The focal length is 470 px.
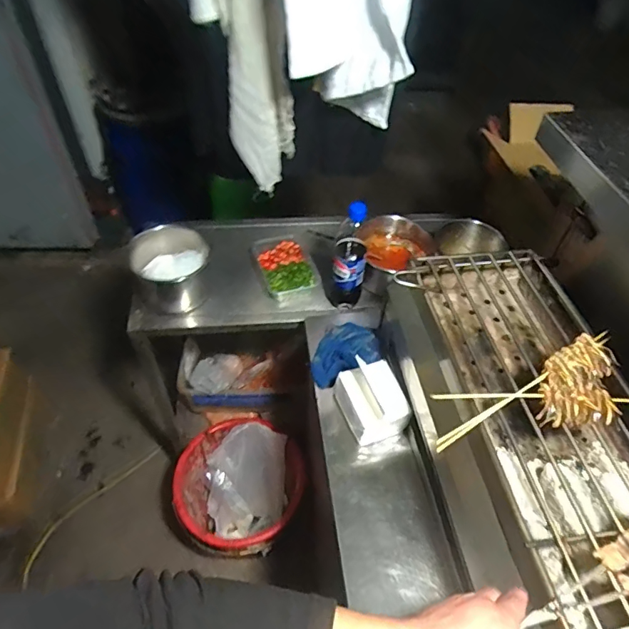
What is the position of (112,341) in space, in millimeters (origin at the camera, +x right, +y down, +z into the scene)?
(-789, 107, 1837)

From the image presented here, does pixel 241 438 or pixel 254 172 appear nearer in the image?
pixel 254 172

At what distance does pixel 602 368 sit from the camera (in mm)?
591

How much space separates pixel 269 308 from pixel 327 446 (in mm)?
377

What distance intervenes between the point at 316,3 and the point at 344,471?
2.265 feet

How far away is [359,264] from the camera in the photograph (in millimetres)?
893

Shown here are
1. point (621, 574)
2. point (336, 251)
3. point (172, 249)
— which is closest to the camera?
point (621, 574)

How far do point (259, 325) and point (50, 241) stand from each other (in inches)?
70.38

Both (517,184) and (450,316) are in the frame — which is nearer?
(450,316)

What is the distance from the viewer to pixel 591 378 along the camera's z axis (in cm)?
58.4

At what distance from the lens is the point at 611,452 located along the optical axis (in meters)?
0.625

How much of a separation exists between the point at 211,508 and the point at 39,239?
1616 mm

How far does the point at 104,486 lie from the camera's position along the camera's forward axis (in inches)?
58.79

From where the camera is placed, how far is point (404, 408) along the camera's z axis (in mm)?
751

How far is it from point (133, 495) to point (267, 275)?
99.7cm

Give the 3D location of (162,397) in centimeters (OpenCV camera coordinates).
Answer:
(-61.0, 33.3, 188.8)

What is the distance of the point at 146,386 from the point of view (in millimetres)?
1862

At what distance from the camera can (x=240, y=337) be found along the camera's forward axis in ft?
4.690

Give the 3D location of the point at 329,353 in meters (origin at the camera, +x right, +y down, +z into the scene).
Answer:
(0.027, 0.071, 0.857)

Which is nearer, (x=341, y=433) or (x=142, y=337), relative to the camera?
(x=341, y=433)

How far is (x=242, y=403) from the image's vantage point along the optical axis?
4.357 feet

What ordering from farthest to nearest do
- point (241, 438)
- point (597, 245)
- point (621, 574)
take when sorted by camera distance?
1. point (241, 438)
2. point (597, 245)
3. point (621, 574)

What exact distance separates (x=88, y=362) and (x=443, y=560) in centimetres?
160.9
